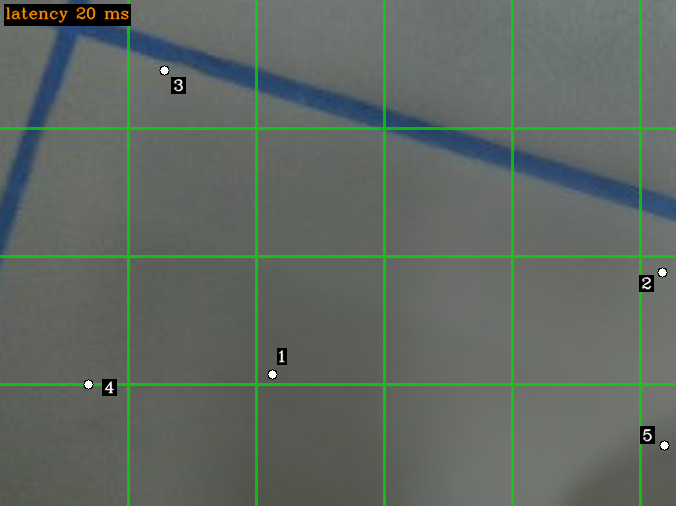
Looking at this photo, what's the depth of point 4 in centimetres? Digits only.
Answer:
44.7
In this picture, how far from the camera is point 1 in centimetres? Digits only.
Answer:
43.8
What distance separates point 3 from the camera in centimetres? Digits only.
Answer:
45.1
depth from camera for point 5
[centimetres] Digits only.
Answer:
41.5
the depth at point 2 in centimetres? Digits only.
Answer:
41.9
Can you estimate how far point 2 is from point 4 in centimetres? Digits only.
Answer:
26.7
